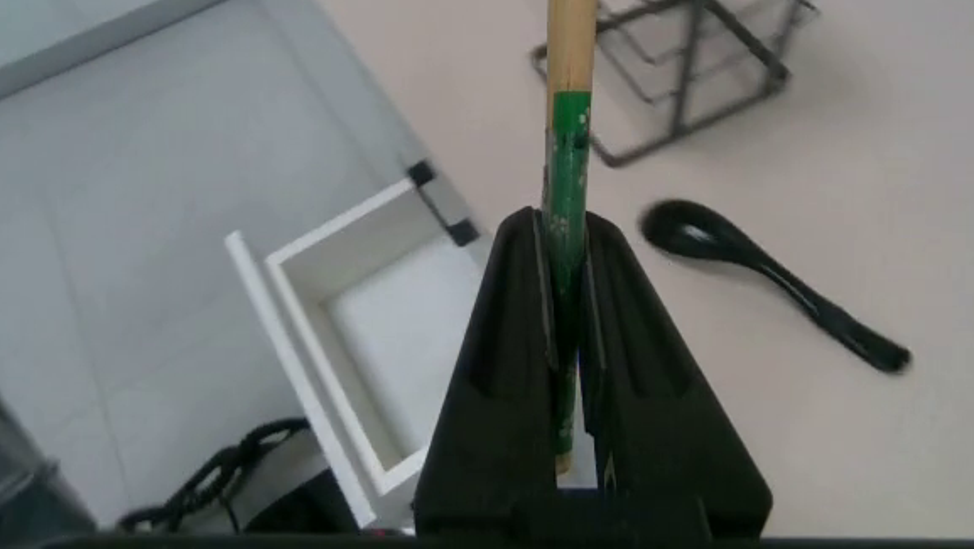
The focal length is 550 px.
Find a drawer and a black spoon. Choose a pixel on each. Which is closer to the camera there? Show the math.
Drawer: at (363, 289), depth ≈ 78.2 cm
Black spoon: at (682, 227), depth ≈ 33.4 cm
Comparison: 33.4 < 78.2
Closer: black spoon
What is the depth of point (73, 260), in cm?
130.3
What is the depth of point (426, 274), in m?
0.789
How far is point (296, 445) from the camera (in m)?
0.880
